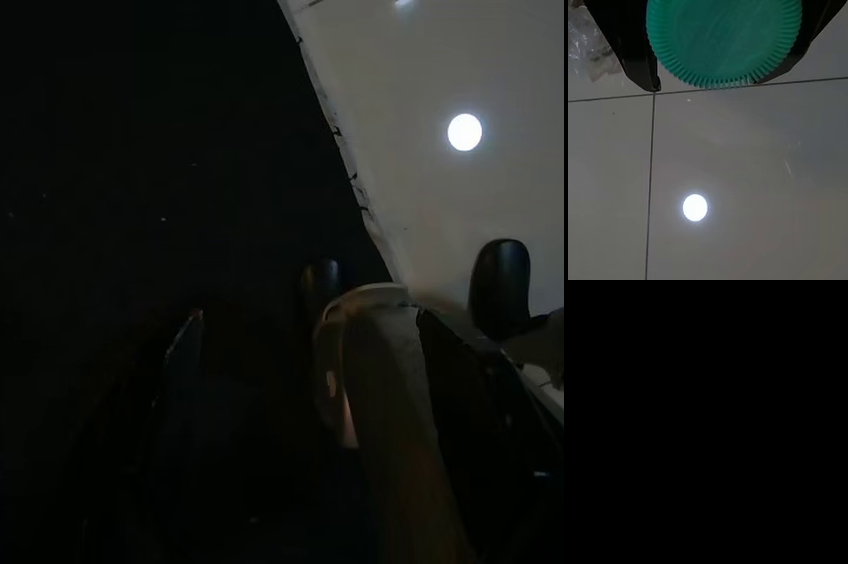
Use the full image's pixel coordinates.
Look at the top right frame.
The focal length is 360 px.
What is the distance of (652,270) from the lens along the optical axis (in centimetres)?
65.3

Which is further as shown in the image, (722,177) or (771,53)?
(722,177)

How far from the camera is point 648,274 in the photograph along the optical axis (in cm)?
65.5

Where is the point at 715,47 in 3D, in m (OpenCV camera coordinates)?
(0.001, -0.018, 0.072)

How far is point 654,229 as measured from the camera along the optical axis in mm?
660

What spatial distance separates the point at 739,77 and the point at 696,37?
1.3 centimetres

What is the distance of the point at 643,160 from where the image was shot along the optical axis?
0.686 metres

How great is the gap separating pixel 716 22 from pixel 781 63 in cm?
1.9

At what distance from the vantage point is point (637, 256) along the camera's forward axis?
0.663 meters

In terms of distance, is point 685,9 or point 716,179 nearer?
point 685,9

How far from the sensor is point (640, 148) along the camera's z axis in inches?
27.17

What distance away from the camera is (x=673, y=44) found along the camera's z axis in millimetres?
71

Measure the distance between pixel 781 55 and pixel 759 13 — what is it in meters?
0.011

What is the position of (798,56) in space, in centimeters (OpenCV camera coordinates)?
(2.0, -1.9, 8.2)

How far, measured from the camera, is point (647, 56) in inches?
3.04

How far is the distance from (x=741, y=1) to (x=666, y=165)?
61.6cm
